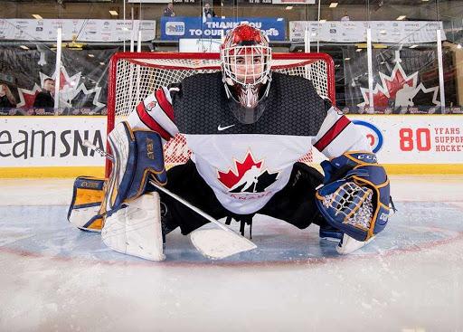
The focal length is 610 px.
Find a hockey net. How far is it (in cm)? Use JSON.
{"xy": [185, 65], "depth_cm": 470.9}
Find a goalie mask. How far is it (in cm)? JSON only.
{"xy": [246, 71], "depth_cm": 298.3}
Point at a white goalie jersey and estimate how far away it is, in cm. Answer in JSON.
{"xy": [247, 145], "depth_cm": 307.5}
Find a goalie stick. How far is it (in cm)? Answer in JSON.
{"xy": [199, 236], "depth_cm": 309.6}
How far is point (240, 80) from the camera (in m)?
2.998
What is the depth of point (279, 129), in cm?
306.6
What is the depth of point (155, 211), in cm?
314.2
